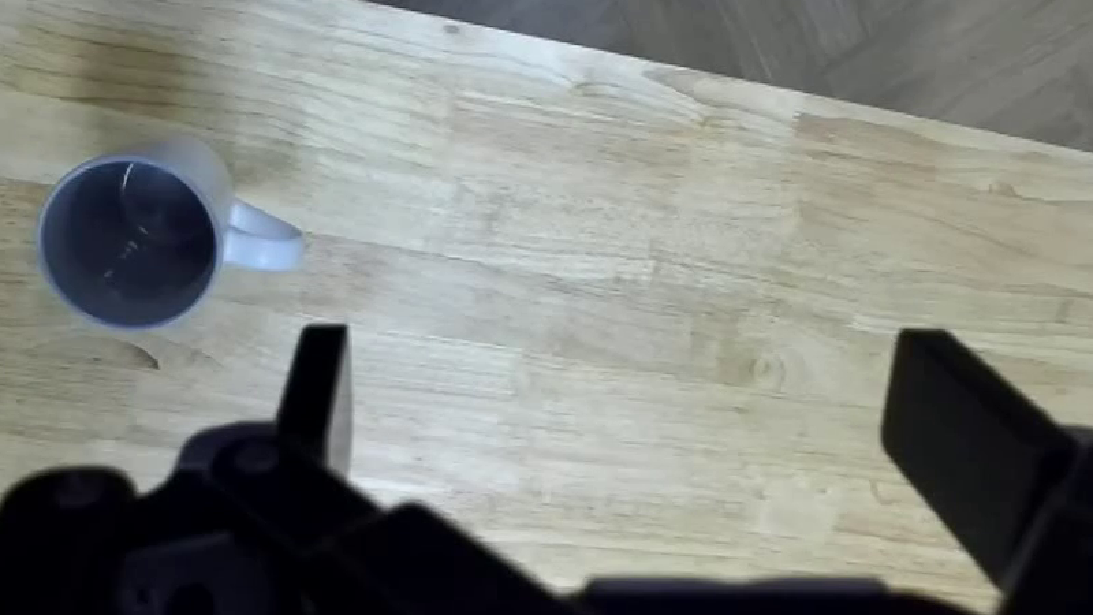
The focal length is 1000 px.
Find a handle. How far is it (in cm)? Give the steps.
Pixel: (264, 241)
Edge pixels: (229, 232), (302, 244)
Size in pixels = √((302 − 229)² + (244 − 232)²) = 74 px
True size ≈ 3.7 cm
Distance = focal length × true size ÷ size in pixels = 1000 × 3.7 ÷ 74 = 50.0 cm
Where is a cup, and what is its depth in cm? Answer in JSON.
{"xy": [142, 223], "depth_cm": 57.9}
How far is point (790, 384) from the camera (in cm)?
65.1
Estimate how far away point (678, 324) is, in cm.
63.3
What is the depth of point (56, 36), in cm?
55.8
